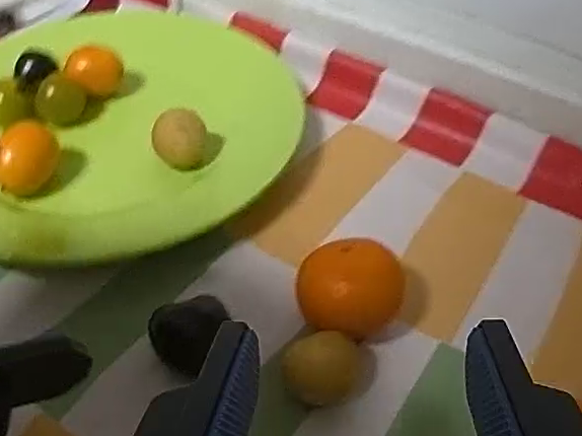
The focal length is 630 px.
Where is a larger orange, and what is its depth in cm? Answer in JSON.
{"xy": [350, 284], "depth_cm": 22.1}
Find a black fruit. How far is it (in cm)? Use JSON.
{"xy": [187, 324], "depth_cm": 20.4}
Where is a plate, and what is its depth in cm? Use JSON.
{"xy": [113, 201], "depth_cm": 27.1}
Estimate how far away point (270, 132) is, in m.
0.31
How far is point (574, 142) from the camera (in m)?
0.33
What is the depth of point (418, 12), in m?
0.35
